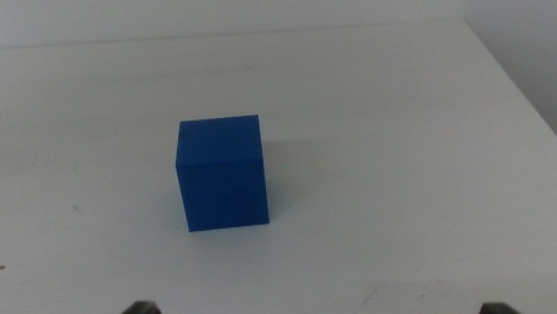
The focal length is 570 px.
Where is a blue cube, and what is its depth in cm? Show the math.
Position in the image: (218, 156)
Opposite edges: (215, 119), (226, 226)
Size in pixels = √((226 − 215)² + (226 − 119)²) = 108 px
True size ≈ 6.8 cm
Depth = focal length × true size ÷ size in pixels = 570 × 6.8 ÷ 108 = 35.9 cm
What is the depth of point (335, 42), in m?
0.589
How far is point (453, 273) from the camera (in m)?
0.314
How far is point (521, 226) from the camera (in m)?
0.342
